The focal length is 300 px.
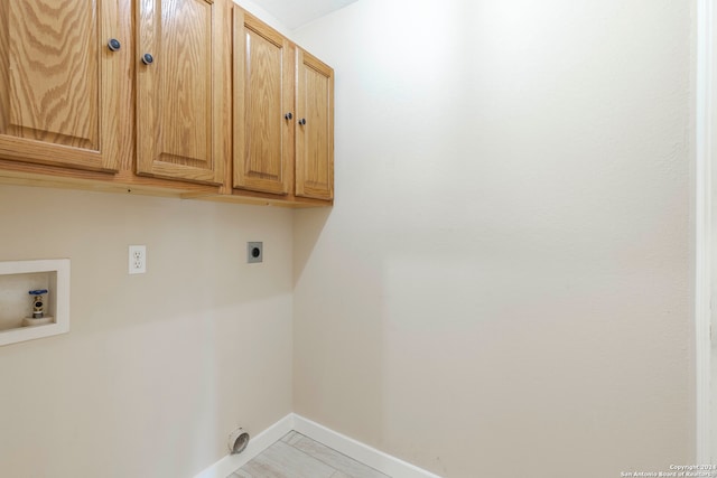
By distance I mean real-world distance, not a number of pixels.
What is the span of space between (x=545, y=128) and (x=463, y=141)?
322mm

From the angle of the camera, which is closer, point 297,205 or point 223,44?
point 223,44

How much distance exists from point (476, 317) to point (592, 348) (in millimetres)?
420

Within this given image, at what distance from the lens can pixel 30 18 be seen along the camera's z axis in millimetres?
750

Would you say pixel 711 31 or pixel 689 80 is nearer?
pixel 711 31

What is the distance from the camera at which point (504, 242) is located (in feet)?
4.28

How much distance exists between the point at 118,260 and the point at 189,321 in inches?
16.7

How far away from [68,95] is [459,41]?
1469 mm

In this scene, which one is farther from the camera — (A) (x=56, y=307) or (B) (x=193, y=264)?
(B) (x=193, y=264)

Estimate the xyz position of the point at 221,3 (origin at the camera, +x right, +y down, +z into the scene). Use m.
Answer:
(-0.53, -0.91, 1.17)

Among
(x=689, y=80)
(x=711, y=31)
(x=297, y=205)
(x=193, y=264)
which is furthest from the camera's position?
(x=297, y=205)

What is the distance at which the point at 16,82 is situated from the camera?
73 centimetres

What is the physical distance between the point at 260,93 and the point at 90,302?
1.07 meters

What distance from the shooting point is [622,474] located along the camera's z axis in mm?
1091

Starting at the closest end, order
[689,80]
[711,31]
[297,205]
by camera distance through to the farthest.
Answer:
[711,31] → [689,80] → [297,205]

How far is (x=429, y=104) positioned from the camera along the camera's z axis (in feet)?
4.83

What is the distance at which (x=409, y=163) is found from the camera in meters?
1.54

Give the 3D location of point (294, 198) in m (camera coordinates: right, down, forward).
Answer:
(-0.33, -0.21, 1.54)

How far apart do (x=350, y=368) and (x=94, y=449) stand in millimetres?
1123

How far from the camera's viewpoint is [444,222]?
1448 millimetres

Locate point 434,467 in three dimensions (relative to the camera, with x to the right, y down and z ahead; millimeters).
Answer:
(370, 1118, 1477)

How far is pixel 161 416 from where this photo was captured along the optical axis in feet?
4.35

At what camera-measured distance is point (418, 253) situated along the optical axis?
1519 millimetres
